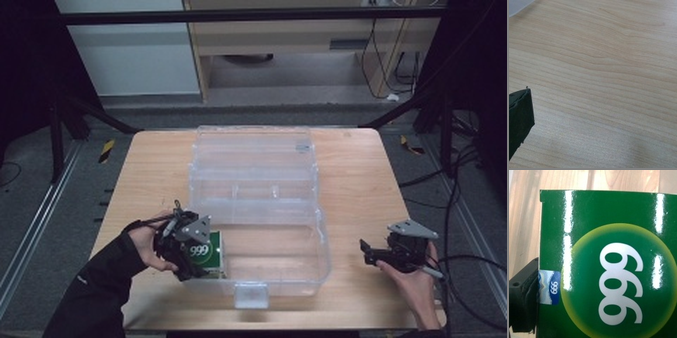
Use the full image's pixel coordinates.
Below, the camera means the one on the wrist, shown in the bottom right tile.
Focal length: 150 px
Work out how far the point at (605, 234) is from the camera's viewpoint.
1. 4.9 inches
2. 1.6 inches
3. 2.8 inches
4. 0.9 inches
3
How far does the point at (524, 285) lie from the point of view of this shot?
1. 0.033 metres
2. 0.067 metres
2
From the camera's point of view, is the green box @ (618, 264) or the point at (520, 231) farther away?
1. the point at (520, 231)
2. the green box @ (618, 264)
1
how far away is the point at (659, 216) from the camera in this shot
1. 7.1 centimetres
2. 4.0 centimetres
1
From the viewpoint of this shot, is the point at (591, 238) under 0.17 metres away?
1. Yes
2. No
1
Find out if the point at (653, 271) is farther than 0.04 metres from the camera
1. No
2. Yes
2
